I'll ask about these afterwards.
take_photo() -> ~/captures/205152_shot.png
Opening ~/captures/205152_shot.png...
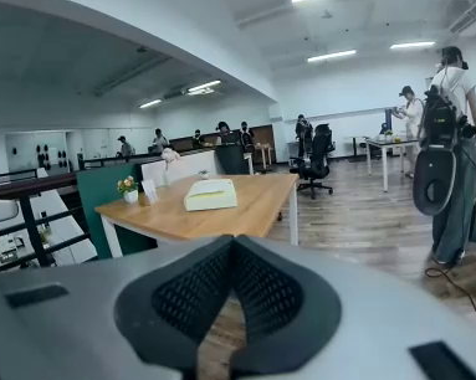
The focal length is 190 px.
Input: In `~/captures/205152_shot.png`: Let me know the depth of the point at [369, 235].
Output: 5.4 feet.
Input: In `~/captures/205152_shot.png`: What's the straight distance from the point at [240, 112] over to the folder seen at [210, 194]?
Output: 17.7 feet.
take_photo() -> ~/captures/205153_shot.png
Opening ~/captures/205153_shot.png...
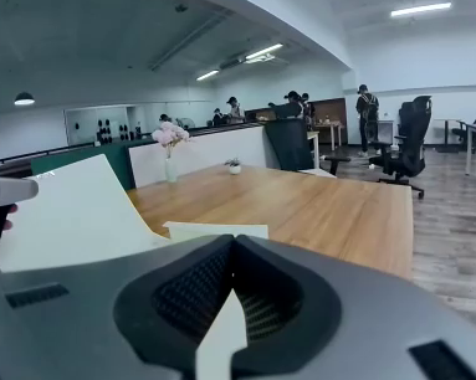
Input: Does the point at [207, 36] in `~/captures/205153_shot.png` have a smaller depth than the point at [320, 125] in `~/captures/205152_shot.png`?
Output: No.
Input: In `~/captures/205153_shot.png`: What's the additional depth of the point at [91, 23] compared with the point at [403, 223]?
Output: 6.1 feet.
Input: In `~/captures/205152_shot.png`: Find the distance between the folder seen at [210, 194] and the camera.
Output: 2.9 feet.
